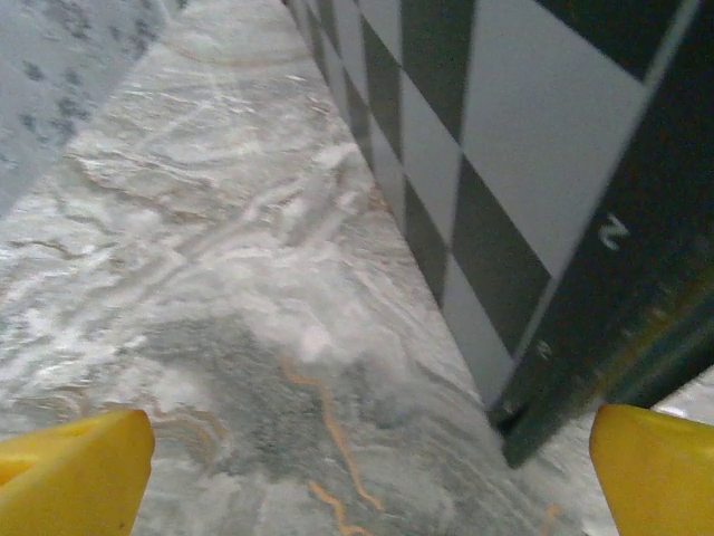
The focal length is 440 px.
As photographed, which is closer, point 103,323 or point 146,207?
point 103,323

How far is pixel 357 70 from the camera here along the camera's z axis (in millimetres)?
183

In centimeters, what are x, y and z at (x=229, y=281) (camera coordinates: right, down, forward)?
(-5.8, 0.6, 18.9)

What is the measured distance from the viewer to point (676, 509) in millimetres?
69

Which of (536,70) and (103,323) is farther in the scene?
(103,323)

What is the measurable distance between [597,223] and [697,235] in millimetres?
16

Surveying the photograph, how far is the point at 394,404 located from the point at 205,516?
7.0 cm

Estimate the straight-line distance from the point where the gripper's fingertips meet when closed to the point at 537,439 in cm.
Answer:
5.4

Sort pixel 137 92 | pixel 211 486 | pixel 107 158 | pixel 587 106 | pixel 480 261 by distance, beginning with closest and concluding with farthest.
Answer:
pixel 587 106 < pixel 480 261 < pixel 211 486 < pixel 107 158 < pixel 137 92

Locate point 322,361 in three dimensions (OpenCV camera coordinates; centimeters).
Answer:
(-1.5, 3.5, 16.4)

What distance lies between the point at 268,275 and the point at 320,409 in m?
0.064

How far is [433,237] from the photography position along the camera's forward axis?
0.499 ft

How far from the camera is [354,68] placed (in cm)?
18.8

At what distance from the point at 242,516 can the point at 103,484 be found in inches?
2.78

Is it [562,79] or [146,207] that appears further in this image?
[146,207]

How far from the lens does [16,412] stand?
0.163 meters

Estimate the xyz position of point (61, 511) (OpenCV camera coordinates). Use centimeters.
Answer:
(-4.7, 3.8, 6.8)

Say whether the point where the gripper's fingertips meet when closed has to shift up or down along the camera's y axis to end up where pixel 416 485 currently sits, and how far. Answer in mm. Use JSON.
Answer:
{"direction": "down", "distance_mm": 33}

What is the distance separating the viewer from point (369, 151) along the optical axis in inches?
8.08

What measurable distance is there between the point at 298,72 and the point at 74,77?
178 mm

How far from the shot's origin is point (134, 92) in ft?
0.935

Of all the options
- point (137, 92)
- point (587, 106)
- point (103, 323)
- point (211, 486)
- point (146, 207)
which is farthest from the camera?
point (137, 92)

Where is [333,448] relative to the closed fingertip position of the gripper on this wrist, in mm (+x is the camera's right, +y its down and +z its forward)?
(-11, 25, 53)

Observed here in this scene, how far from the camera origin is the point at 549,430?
0.111m

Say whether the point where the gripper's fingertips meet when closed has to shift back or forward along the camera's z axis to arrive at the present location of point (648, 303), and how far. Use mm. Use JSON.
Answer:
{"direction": "back", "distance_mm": 30}

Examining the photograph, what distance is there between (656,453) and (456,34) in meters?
0.088

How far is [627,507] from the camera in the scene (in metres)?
0.081
